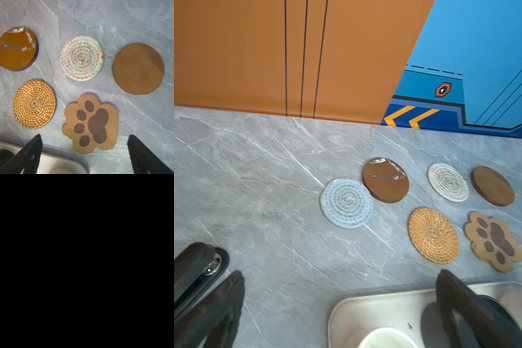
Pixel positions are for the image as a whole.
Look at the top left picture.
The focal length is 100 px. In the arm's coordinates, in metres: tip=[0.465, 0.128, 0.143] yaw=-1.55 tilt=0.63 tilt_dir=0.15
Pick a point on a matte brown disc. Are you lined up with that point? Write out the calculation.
Matte brown disc: pixel (138, 68)
Where the gripper would land, going straight down: (91, 117)
Gap right in the picture ≈ 0.107 m
Gap up in the picture ≈ 0.100 m
Picture right, in the arm's axes = (cos(yaw), sin(yaw)) = (cos(-1.55), sin(-1.55)) = (0.021, -1.000)
Picture up, in the arm's axes = (-sin(yaw), cos(yaw)) = (1.000, 0.021)
Move = gap right · picture right + gap up · picture up = 0.107 · (0.021, -1.000) + 0.100 · (1.000, 0.021) = (0.102, -0.105) m
Target = tip + move = (0.465, 0.128) + (0.102, -0.105) = (0.567, 0.023) m
Distance to move = √(0.102² + (-0.105)²) = 0.146 m
Lined up (within 0.02 m)? 0.146 ≥ 0.02, so no
